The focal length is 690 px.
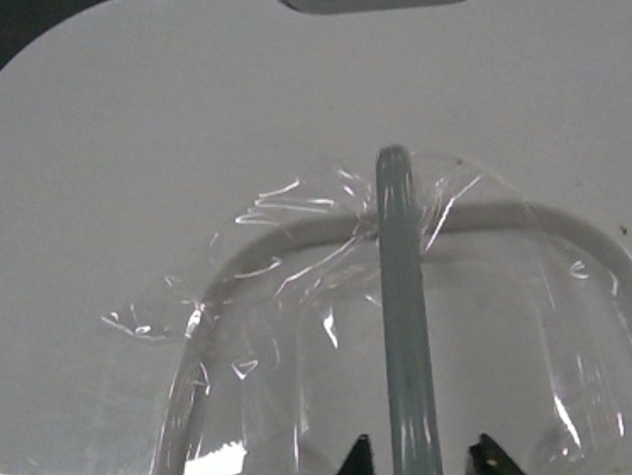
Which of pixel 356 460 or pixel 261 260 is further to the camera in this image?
pixel 261 260

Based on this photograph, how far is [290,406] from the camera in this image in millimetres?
123

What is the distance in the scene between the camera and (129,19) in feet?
0.68

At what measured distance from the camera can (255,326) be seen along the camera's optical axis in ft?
0.44

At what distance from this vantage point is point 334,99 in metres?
0.17

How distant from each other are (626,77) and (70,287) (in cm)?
13.9

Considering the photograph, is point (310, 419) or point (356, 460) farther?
point (310, 419)

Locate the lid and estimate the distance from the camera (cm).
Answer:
(65, 228), 15.9 cm

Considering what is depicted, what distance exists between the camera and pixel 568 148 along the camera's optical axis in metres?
0.15

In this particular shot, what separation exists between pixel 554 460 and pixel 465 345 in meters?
0.03

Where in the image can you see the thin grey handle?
(402,314)

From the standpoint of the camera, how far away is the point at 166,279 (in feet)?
0.48

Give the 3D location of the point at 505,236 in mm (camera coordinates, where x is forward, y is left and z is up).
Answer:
(141, -39, 0)

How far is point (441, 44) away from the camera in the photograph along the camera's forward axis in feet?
0.59

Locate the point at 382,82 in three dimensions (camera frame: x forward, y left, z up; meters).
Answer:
(0.175, -0.016, 0.038)

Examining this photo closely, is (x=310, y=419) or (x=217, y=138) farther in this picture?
(x=217, y=138)

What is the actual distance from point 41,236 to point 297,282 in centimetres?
6.1

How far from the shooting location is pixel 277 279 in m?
0.14

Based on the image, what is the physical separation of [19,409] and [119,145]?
0.234 feet
